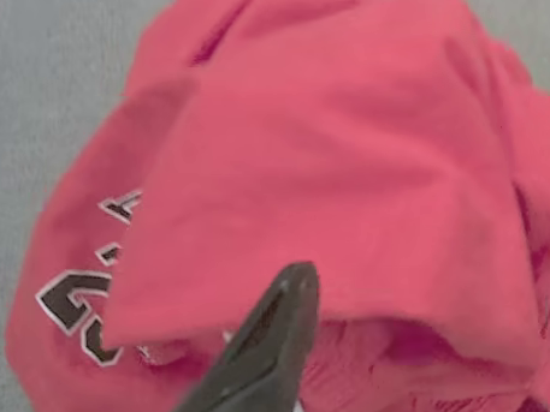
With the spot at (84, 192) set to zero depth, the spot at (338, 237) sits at -6 centimetres.
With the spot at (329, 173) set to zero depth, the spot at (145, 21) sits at 16 centimetres.
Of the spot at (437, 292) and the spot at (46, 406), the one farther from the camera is the spot at (46, 406).
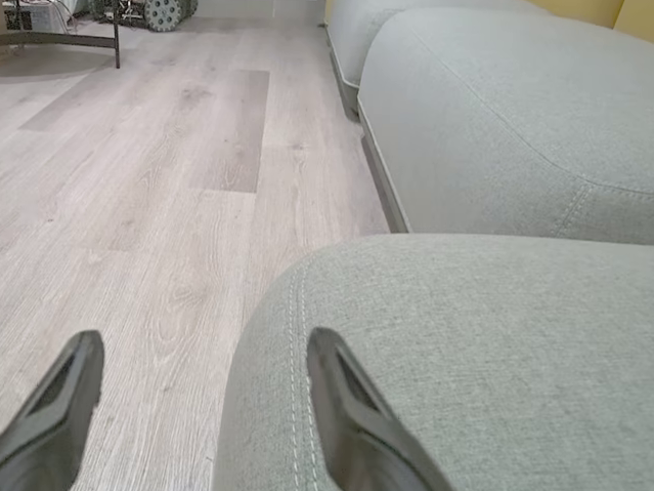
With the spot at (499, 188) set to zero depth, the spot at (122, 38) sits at 185 centimetres.
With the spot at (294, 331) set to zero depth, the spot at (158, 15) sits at 242 centimetres.
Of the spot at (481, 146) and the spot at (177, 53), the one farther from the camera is the spot at (177, 53).
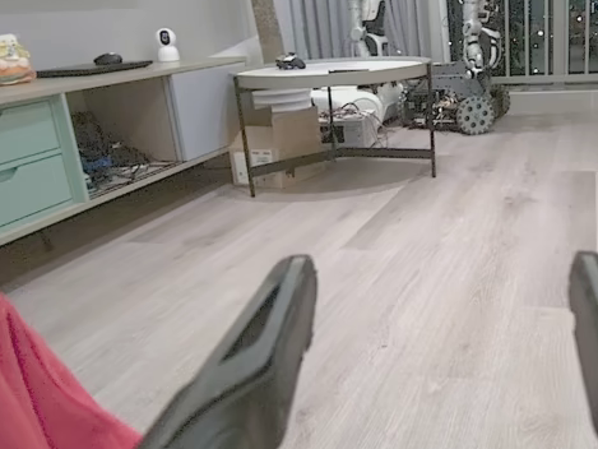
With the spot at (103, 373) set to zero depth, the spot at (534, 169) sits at 103 centimetres.
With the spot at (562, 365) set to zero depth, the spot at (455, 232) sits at 73 centimetres.
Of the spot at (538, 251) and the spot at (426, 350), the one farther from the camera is the spot at (538, 251).
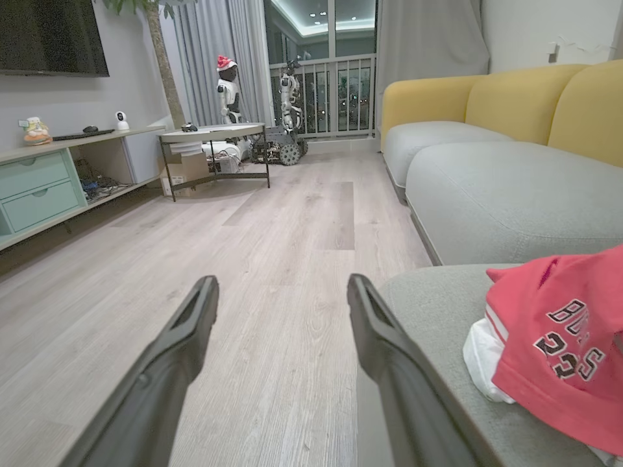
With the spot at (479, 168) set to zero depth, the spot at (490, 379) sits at -79 centimetres.
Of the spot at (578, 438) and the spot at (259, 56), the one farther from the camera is the spot at (259, 56).
